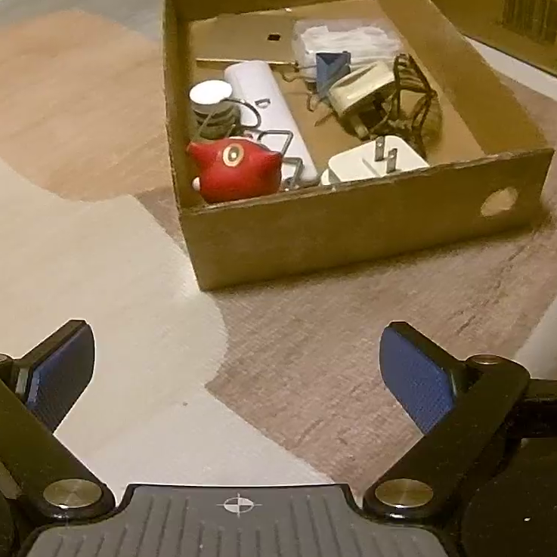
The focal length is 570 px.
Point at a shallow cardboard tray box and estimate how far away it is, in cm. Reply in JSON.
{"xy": [312, 230], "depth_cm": 29.7}
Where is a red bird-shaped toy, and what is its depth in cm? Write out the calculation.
Pixel: (236, 168)
Edge pixels: (199, 173), (281, 163)
Size in the image = √((281 − 199)² + (173 − 163)²) = 83 px
Physical size ≈ 4.4 cm
Depth = focal length × physical size / size in the image = 570 × 4.4 / 83 = 30.2 cm
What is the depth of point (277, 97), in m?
0.422
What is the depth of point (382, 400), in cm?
26.0
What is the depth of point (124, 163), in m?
0.413
